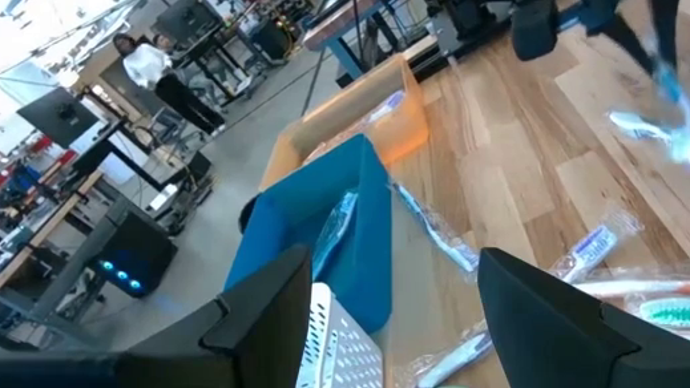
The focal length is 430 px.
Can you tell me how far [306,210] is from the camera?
612 mm

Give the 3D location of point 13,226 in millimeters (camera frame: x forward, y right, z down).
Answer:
(3419, -2558, 253)

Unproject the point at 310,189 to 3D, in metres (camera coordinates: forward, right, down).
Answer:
(0.592, -0.046, -0.006)

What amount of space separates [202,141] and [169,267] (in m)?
2.471

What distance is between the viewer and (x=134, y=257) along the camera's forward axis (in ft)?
10.855

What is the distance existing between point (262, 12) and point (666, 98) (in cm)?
588.1

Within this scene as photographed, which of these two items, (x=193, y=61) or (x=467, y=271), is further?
(x=193, y=61)

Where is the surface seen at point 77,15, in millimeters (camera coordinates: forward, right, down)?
(4948, -3005, -2015)

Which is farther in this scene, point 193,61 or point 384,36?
point 193,61

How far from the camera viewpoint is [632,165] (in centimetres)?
33.1

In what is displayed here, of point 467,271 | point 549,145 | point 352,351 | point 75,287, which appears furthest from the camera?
point 75,287

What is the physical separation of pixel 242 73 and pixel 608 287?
607.5cm

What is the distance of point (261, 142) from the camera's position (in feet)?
14.154

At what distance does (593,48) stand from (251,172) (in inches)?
140.57

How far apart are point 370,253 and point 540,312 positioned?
0.334 m

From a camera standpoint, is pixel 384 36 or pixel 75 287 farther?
pixel 75 287

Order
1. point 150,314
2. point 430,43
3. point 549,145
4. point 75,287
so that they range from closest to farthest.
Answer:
point 549,145, point 430,43, point 150,314, point 75,287

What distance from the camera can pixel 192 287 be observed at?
9.582ft

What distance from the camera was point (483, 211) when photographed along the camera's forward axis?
16.00 inches

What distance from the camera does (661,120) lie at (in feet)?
1.123

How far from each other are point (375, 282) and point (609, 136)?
0.805ft

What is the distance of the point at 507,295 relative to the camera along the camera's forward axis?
87 mm

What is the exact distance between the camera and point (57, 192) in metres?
3.613
